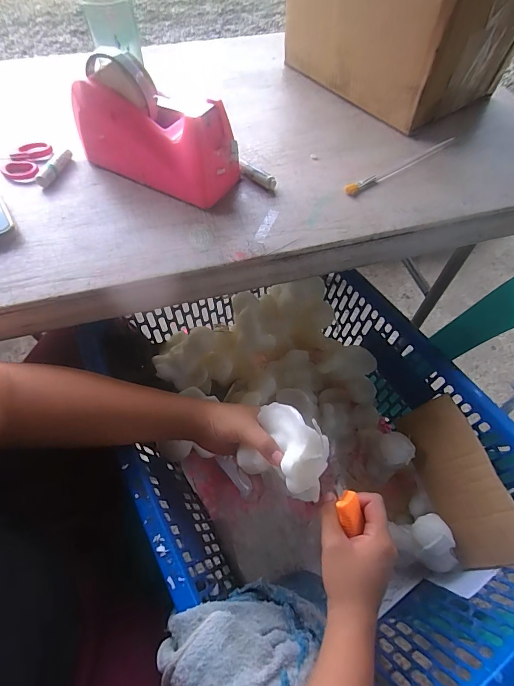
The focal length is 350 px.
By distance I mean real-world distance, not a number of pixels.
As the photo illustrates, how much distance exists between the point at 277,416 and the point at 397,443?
0.716 feet

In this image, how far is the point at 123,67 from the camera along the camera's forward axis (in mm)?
347

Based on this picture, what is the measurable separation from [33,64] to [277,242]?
0.61 m

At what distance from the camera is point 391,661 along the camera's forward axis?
14.62 inches

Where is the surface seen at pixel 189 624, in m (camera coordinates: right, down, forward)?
(-0.060, 0.249, 0.308)

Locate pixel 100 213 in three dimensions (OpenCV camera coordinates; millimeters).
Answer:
(-178, -147, 396)

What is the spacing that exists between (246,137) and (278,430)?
0.40 metres

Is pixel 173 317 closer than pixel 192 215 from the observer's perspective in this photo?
No

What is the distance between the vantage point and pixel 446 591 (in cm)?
41.9

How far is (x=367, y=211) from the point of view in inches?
16.15

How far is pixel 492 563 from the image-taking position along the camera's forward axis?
40.4 centimetres

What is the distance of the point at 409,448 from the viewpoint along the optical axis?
478 mm

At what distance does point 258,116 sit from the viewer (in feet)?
1.72

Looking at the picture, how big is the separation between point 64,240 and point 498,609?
597 mm

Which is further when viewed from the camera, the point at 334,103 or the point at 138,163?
the point at 334,103

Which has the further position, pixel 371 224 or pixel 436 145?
pixel 436 145

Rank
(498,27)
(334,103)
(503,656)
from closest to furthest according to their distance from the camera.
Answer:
(503,656) < (498,27) < (334,103)

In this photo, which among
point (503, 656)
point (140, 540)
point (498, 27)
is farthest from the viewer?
point (498, 27)

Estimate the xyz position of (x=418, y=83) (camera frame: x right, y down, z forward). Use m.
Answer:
(0.207, -0.333, 0.448)

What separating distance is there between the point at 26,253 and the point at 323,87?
526 mm

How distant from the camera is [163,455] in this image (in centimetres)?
47.4

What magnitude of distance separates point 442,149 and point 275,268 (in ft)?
1.01

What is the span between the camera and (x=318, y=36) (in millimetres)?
542
